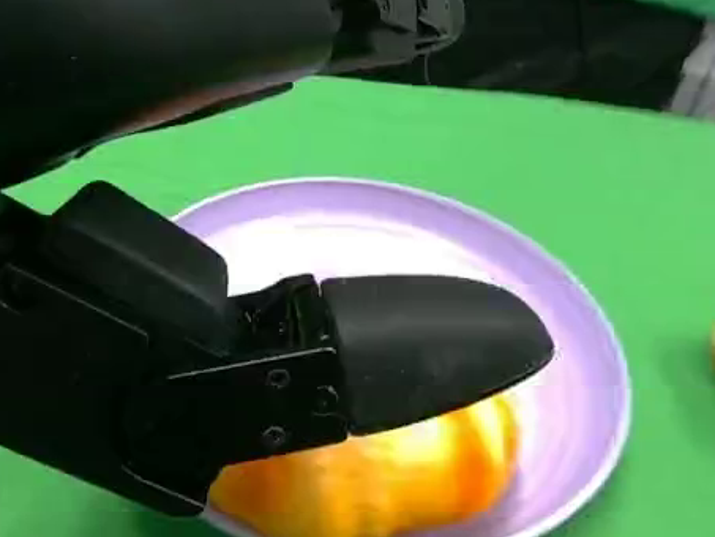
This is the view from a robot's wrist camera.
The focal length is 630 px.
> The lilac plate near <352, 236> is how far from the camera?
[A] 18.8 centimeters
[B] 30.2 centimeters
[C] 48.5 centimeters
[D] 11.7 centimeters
B
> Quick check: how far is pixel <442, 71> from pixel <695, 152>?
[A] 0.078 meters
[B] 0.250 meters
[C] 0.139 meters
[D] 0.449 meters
D
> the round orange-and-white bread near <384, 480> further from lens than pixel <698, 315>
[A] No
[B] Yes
A
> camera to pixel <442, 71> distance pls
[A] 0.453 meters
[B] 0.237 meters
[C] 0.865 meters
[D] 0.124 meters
C
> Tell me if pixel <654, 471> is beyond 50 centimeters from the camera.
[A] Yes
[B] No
B
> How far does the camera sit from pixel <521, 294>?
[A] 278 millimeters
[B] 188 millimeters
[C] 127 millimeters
A
